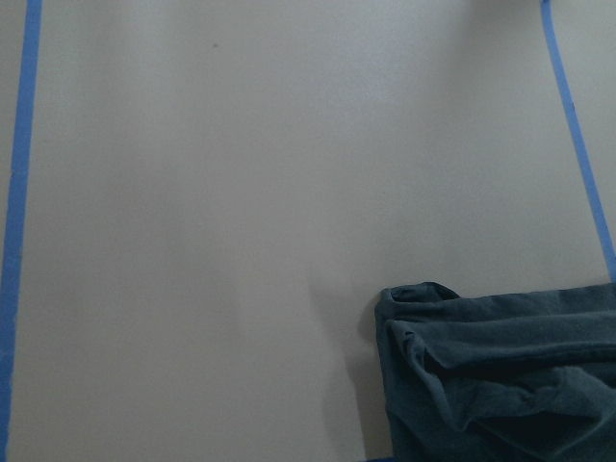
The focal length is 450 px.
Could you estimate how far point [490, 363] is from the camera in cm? approx. 28.0 centimeters
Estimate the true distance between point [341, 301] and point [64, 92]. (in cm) approx. 22.6 centimeters
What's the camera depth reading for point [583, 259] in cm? approx. 32.4 centimeters
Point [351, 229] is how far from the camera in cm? approx. 30.0 centimeters
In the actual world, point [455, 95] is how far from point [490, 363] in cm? approx. 19.8 centimeters
